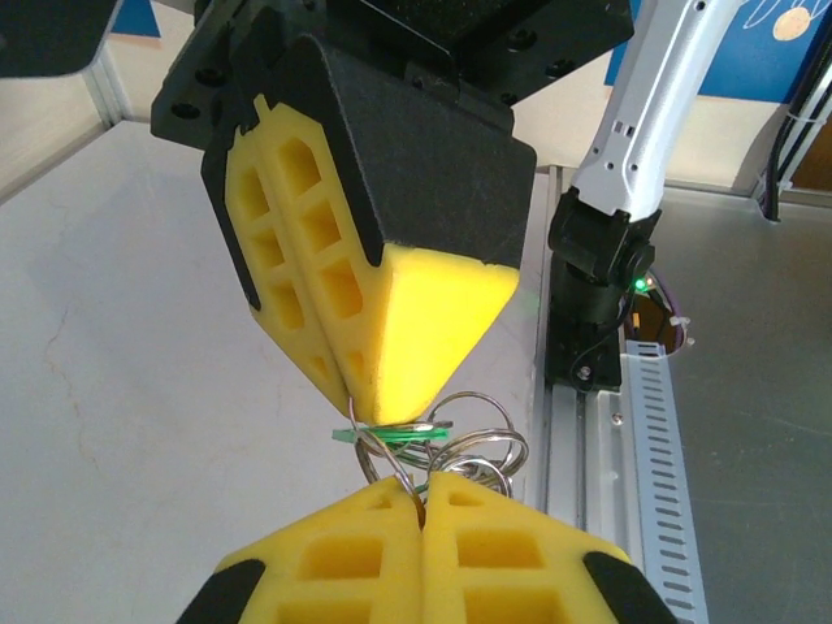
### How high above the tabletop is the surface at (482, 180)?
0.332m

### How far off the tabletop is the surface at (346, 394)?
0.301m

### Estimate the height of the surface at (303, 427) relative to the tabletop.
0.000m

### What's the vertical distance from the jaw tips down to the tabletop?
0.294m

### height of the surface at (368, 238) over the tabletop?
0.334m

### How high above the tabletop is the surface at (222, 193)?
0.323m

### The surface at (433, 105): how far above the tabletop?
0.345m

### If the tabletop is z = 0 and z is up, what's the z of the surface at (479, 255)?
0.324m

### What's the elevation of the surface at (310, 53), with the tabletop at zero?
0.356m

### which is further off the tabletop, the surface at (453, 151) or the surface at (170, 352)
the surface at (453, 151)

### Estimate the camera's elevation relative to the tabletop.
0.385m

